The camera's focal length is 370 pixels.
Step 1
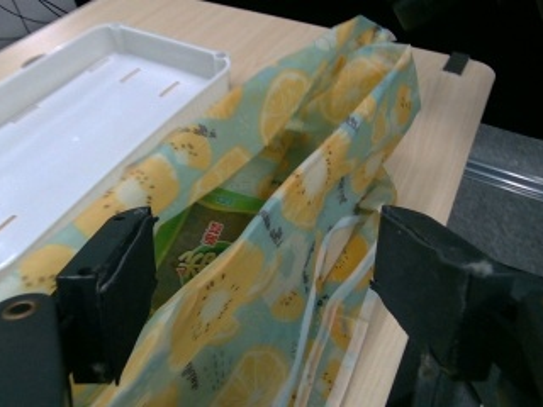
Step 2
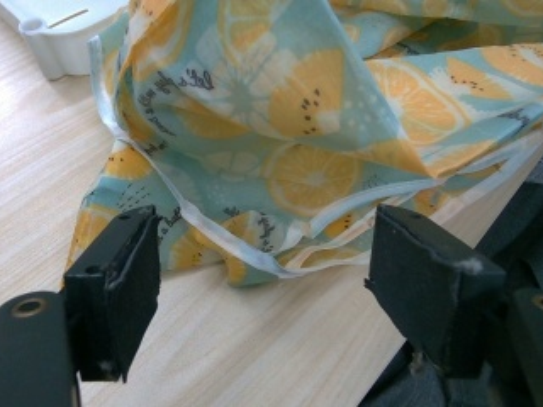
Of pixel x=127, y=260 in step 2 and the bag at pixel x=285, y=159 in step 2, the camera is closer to pixel x=127, y=260 in step 2.
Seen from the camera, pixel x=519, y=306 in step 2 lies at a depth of 0.066 m.
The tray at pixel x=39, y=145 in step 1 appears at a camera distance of 0.354 m.
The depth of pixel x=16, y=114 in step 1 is 0.383 m.
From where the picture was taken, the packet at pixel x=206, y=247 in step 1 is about 0.269 m away.
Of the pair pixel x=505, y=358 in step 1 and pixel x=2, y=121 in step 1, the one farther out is pixel x=2, y=121 in step 1.
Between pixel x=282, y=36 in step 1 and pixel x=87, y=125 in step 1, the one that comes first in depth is pixel x=87, y=125 in step 1.
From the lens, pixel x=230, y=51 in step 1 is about 0.480 m away.
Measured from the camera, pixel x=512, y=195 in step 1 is 1.207 m away.
